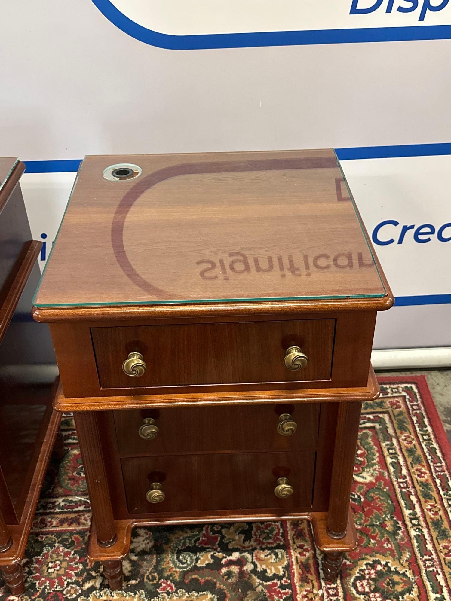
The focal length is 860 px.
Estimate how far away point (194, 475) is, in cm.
171.1
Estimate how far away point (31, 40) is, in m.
1.788
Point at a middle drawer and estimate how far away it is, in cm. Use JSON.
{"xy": [218, 428], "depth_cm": 163.5}
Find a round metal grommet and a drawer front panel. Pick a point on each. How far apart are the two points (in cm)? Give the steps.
Round metal grommet: pixel (122, 172), depth ~ 171.7 cm
Drawer front panel: pixel (214, 353), depth ~ 147.5 cm
Difference in the image plane ~ 39.5 cm
Depth difference = 171.7 - 147.5 = 24.2 cm
Total distance = sqrt(difference in the image plane**2 + depth difference**2) = sqrt(39.5**2 + 24.2**2) = 46.3 cm
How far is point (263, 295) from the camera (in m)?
1.403
